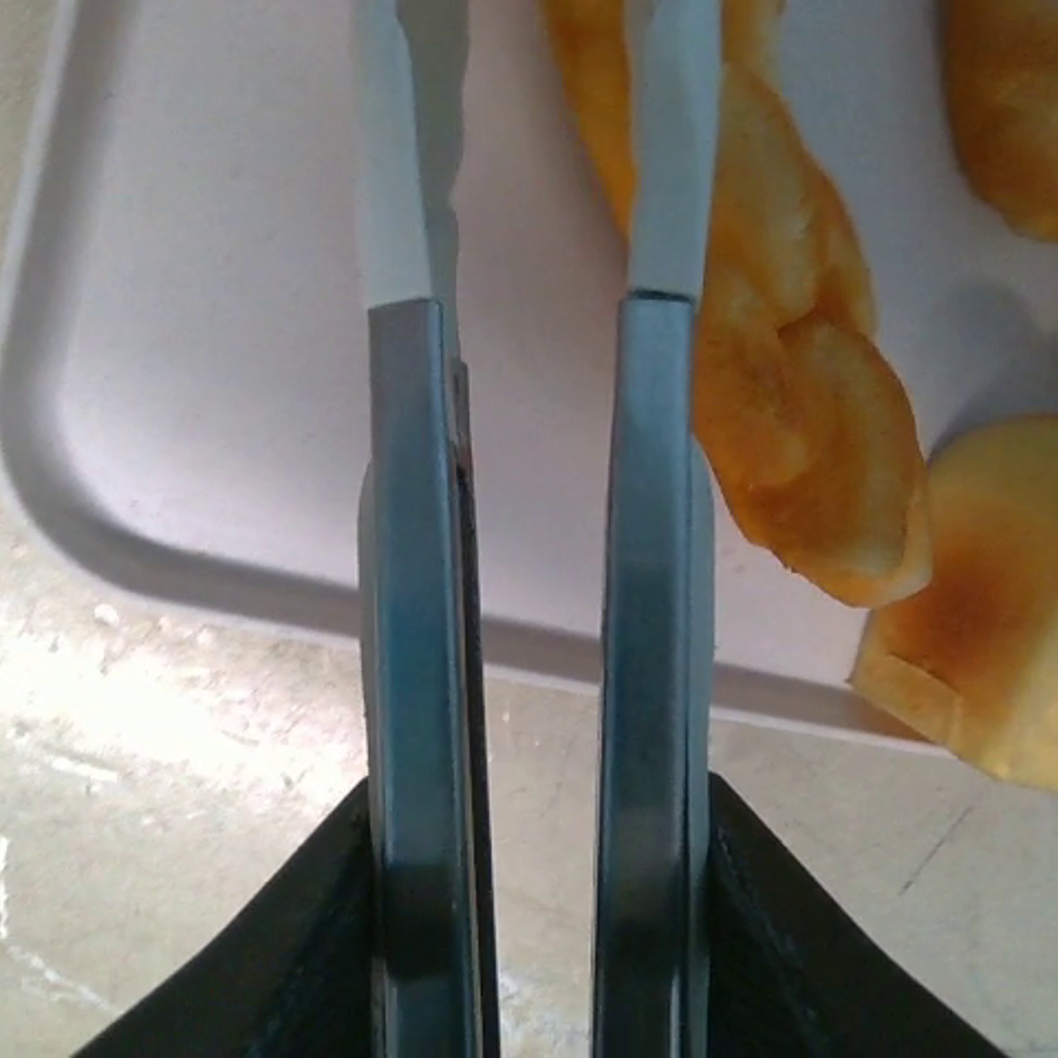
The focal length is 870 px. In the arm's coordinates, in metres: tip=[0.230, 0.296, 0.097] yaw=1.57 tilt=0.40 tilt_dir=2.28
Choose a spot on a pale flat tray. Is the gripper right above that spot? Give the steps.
Pale flat tray: pixel (197, 331)
Going straight down, the gripper lands at: (540, 818)
Error right in the image ≈ -0.037 m
Error up in the image ≈ 0.053 m
Image right, in the arm's axes = (cos(yaw), sin(yaw)) = (cos(1.57), sin(1.57)) = (0.001, 1.000)
Image up, in the arm's axes = (-sin(yaw), cos(yaw)) = (-1.000, 0.001)
Move = error right × image right + error up × image up = -0.037 × (0.001, 1.000) + 0.053 × (-1.000, 0.001) = (-0.053, -0.037) m
Target = tip + move = (0.230, 0.296) + (-0.053, -0.037) = (0.177, 0.259) m
Distance to move = √((-0.053)² + (-0.037)²) = 0.065 m
Lined up (within 0.02 m)? 0.065 ≥ 0.02, so no
